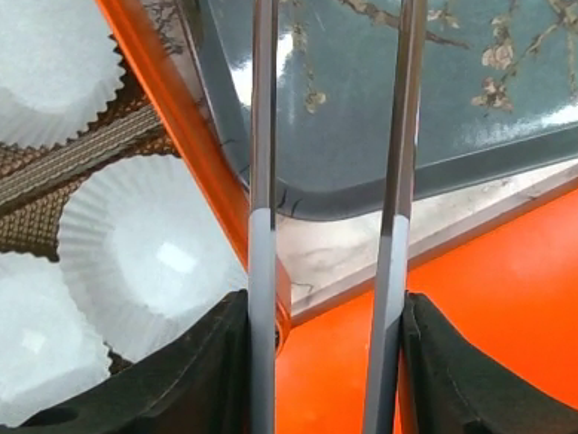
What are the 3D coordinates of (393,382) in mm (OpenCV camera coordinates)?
(22, 34, 119)

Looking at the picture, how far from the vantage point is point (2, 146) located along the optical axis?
0.270 metres

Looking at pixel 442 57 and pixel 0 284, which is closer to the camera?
pixel 442 57

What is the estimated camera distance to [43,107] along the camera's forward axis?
0.875 ft

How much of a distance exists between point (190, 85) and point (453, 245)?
14.4 cm

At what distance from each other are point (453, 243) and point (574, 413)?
0.217 m

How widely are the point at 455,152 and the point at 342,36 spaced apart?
0.075 meters

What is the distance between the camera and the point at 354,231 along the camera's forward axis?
0.285m

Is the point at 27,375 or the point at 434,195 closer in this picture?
the point at 434,195

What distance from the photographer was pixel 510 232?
0.282m

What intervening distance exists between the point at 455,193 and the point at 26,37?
20.4 cm

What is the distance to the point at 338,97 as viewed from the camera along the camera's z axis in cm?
26.6

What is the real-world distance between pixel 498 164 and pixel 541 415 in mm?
215

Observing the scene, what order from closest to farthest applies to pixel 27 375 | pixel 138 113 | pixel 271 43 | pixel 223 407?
1. pixel 223 407
2. pixel 271 43
3. pixel 138 113
4. pixel 27 375

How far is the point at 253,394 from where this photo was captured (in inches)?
4.75

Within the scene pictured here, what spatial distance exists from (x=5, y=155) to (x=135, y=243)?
0.066m

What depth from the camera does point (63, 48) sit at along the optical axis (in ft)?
0.858

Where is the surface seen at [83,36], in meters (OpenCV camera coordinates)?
(-0.086, -0.077, 0.260)

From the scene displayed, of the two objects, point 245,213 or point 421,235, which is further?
point 421,235

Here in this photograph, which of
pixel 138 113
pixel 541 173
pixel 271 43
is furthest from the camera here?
pixel 541 173

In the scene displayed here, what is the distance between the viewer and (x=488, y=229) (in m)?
0.277

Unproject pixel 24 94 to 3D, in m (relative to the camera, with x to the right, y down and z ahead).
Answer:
(-0.113, -0.053, 0.266)

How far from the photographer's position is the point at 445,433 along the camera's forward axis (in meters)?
0.068
